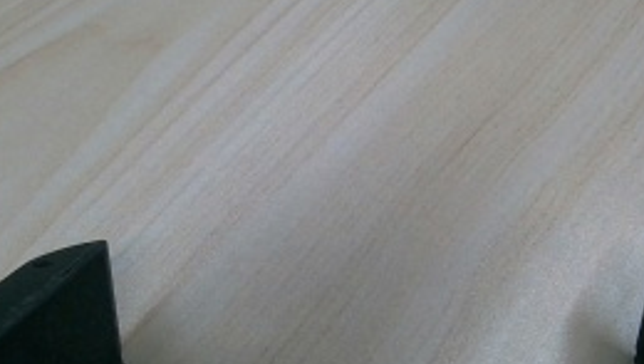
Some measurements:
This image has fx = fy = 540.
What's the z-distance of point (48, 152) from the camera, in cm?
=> 12 cm.
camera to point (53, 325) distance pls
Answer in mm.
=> 69 mm.
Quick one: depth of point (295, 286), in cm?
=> 10 cm.
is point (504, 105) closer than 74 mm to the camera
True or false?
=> False.
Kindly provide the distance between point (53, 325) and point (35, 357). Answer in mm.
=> 5 mm.
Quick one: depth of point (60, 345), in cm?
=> 7 cm.
